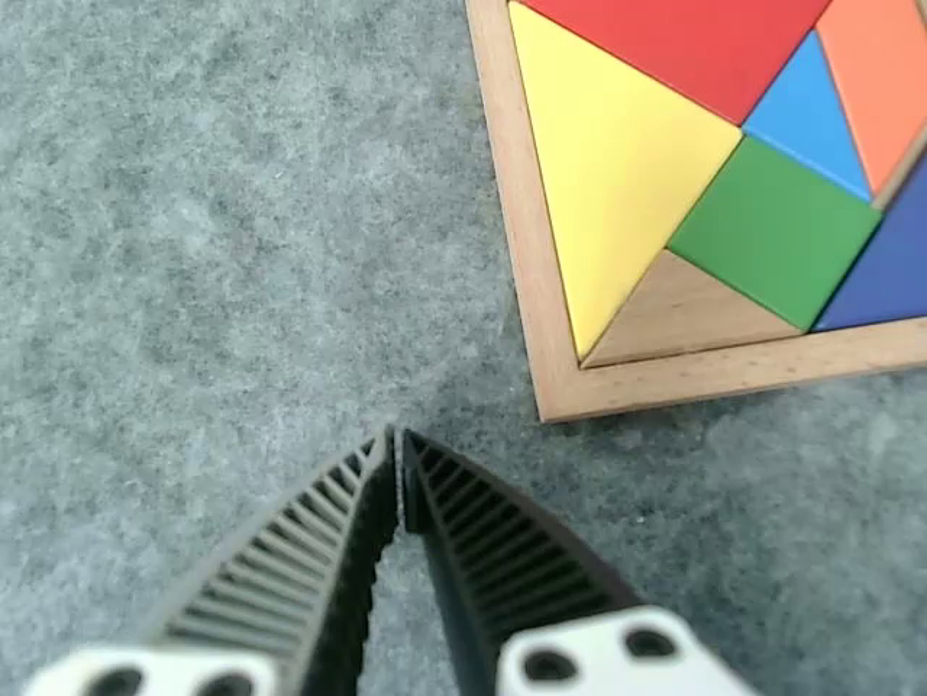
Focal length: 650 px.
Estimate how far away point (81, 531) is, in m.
0.15
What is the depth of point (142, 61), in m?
0.18
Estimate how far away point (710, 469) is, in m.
0.15
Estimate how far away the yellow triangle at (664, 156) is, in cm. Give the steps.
Real size ≈ 4.6 cm
Edge pixels: (544, 180), (737, 142)
Size in pixels = √((737 − 544)² + (180 − 142)²) = 197 px
Depth = focal length × real size / size in pixels = 650 × 4.6 / 197 = 15.2 cm
